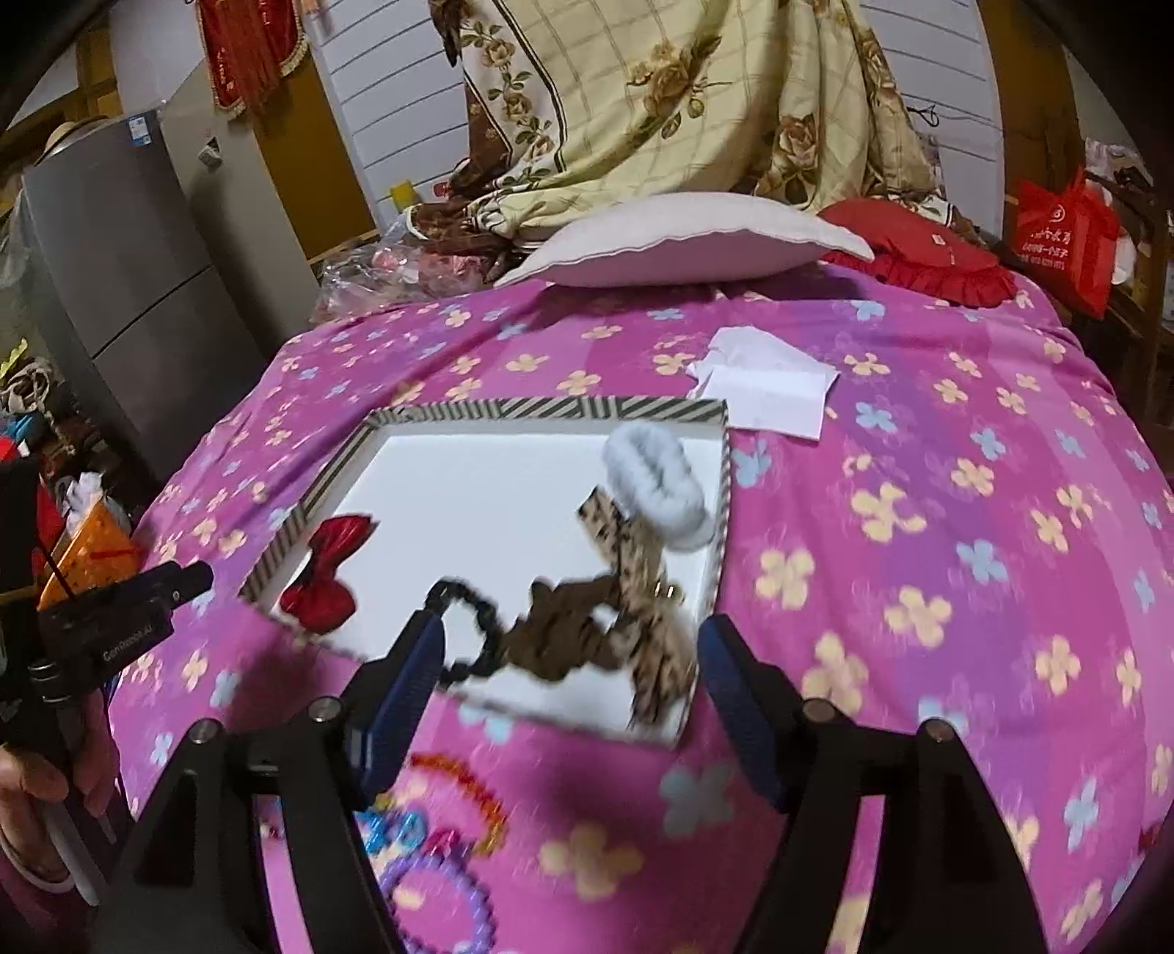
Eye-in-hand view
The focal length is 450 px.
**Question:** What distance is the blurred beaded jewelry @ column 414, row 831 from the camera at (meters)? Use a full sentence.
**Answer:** The blurred beaded jewelry @ column 414, row 831 has a depth from the camera of 0.176 meters.

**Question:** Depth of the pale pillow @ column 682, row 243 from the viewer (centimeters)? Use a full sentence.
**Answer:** The depth of the pale pillow @ column 682, row 243 is 40.9 centimeters.

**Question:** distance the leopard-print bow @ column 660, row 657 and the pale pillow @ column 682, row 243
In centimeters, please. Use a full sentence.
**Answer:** From the leopard-print bow @ column 660, row 657 to the pale pillow @ column 682, row 243 it is 41.7 centimeters.

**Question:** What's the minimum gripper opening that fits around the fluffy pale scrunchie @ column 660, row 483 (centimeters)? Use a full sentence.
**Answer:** A grasp on the fluffy pale scrunchie @ column 660, row 483 requires a jaw opening of about 4.8 centimeters.

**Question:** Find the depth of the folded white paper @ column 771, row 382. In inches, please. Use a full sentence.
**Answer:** From the lens, the folded white paper @ column 771, row 382 is about 12.5 inches away.

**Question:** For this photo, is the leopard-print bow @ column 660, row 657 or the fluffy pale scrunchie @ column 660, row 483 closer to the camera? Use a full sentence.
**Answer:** Depth-wise, of the leopard-print bow @ column 660, row 657 and the fluffy pale scrunchie @ column 660, row 483, the nearer is the leopard-print bow.

